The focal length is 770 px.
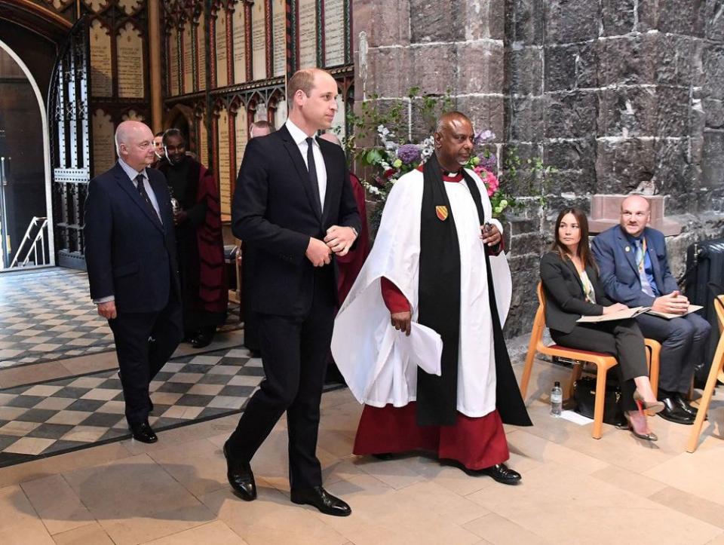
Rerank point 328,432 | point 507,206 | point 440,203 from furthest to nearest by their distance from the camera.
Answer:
1. point 507,206
2. point 328,432
3. point 440,203

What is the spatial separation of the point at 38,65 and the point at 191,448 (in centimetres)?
776

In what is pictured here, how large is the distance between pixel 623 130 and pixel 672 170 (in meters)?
0.42

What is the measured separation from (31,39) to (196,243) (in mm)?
5633

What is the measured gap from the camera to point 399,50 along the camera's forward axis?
16.5 feet

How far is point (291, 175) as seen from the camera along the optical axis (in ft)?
9.34

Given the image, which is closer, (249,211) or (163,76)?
(249,211)

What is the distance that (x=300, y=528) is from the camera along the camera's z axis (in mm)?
2881

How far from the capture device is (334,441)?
3.81m

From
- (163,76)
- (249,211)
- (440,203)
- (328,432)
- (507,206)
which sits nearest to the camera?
(249,211)

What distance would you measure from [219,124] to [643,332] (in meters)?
6.19

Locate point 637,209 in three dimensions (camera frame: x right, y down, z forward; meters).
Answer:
(1.56, -0.35, 4.37)

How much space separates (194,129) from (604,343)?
22.3ft

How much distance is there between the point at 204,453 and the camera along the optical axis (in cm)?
365

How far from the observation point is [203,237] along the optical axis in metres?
5.70

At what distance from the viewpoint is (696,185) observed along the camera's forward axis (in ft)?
17.3

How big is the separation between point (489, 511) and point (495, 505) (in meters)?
0.06

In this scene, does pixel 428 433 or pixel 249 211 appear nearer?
pixel 249 211

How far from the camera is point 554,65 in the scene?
5.39m

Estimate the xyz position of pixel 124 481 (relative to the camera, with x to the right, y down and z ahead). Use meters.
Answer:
(-1.03, 0.90, 3.33)

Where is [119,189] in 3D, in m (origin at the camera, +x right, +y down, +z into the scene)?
(-1.17, -0.40, 3.71)

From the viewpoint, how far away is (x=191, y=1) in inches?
370
